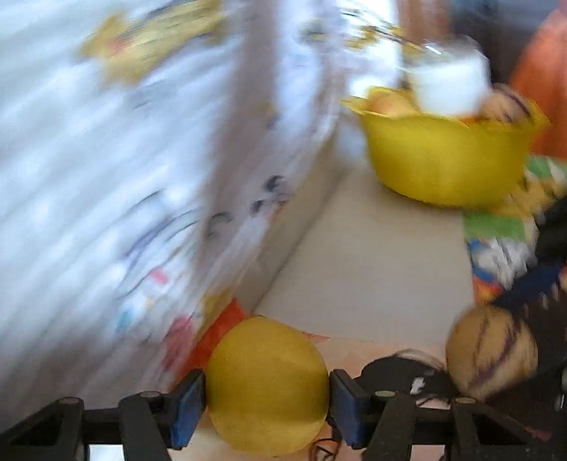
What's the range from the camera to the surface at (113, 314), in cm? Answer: 8.8
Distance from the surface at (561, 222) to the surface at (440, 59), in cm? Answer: 19.9
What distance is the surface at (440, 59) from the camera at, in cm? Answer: 28.7
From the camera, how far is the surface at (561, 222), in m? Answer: 0.154
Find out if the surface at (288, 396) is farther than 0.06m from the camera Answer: Yes
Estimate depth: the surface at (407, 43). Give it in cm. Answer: 32.2
